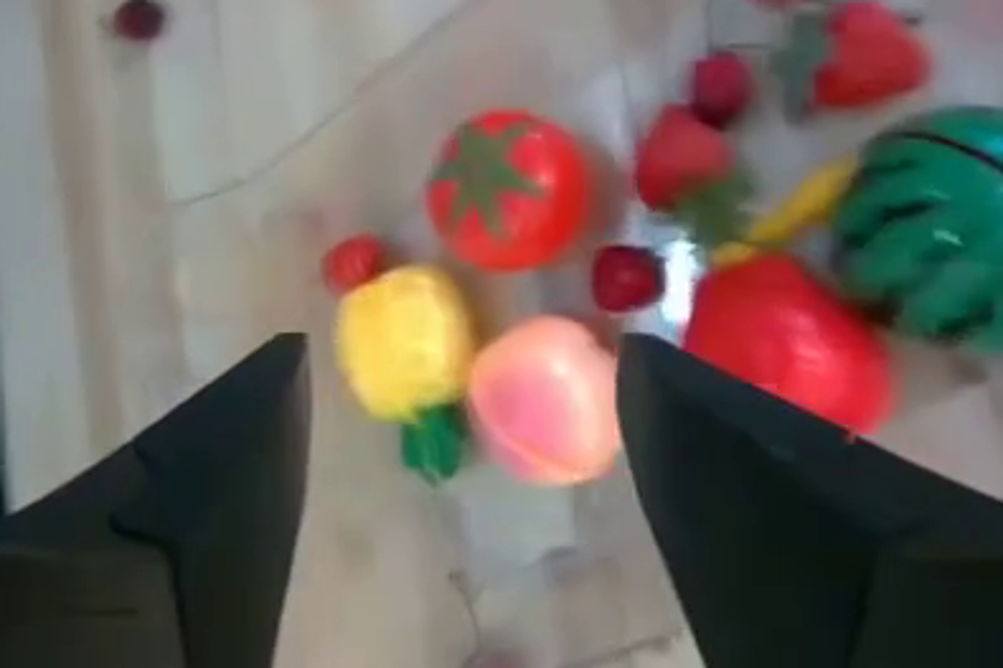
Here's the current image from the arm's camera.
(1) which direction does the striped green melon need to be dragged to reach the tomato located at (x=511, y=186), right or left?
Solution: left
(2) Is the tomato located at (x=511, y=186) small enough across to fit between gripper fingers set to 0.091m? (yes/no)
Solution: yes
